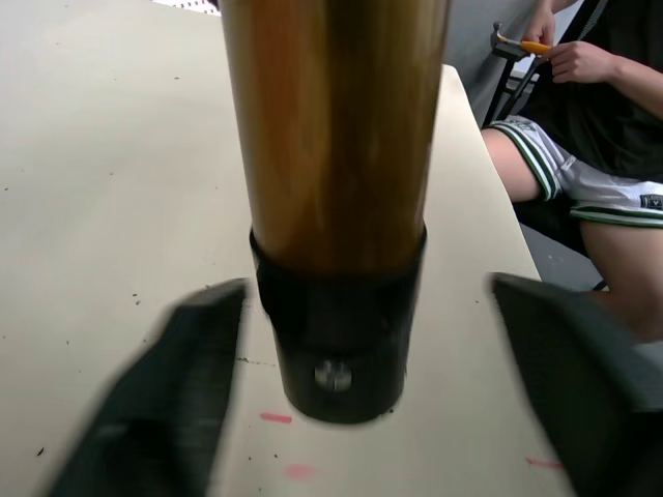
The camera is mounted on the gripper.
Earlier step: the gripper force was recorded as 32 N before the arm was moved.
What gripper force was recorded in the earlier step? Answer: 32 N
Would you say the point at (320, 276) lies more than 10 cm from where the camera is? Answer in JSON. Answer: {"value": false}
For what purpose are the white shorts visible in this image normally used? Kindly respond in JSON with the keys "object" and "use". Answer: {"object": "white shorts", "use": "worn as clothing on the lower body"}
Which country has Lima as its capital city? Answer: Lima is the capital city of Peru.
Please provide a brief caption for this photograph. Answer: Amber cylinder above a pale tabletop
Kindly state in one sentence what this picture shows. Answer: The picture shows a close view of a brownish-gold cylinder with a black lower end over a cream surface bearing small red marks, with a seated person partly visible at the right.
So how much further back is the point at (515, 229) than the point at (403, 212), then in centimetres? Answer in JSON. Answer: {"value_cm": 18.0}
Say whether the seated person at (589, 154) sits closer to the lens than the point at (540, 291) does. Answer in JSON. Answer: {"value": false}
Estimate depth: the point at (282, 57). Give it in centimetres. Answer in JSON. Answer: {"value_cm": 5.3}
